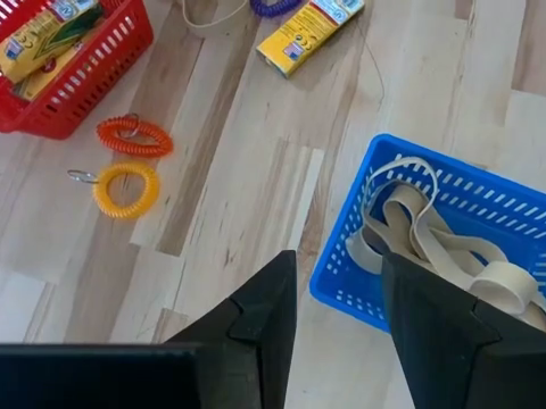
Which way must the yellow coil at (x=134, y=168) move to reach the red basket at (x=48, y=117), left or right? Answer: left
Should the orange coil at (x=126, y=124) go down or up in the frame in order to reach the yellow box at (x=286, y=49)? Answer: up
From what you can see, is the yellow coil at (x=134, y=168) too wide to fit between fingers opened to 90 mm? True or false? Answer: false
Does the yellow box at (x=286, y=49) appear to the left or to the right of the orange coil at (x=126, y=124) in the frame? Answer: right
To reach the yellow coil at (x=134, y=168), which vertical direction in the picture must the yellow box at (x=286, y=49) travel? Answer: down
